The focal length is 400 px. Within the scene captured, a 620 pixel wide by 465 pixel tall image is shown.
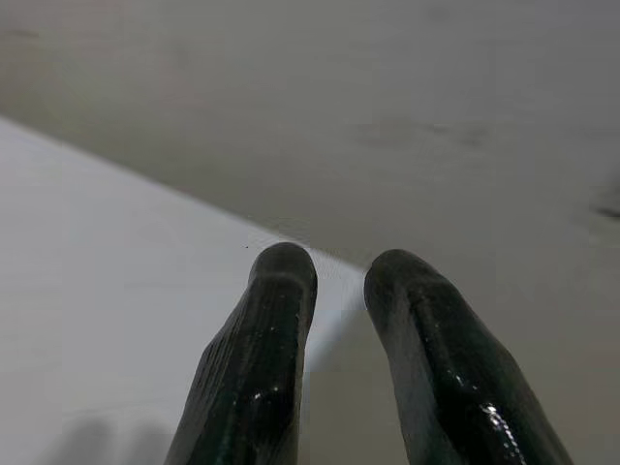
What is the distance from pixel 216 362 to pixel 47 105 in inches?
42.65

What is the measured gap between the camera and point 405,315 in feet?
0.25

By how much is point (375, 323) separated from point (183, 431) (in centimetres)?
5.3

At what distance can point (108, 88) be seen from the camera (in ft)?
2.79

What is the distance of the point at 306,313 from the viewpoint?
0.07 metres

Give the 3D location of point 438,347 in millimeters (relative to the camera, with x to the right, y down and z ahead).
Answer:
(20, 19, 63)

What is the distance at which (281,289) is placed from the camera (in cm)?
7.3

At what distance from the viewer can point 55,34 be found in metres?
0.85

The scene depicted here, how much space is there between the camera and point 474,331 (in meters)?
0.07

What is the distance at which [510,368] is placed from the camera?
0.06 metres

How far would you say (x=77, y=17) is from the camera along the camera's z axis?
2.734ft

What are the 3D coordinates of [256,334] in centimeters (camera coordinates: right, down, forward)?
(-0.9, 1.6, 6.3)

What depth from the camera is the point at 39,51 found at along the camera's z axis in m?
0.88

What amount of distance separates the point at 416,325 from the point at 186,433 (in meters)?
0.04

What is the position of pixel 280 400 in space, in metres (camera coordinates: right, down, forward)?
(-0.005, 0.024, 0.057)

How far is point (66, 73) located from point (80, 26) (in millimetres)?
106
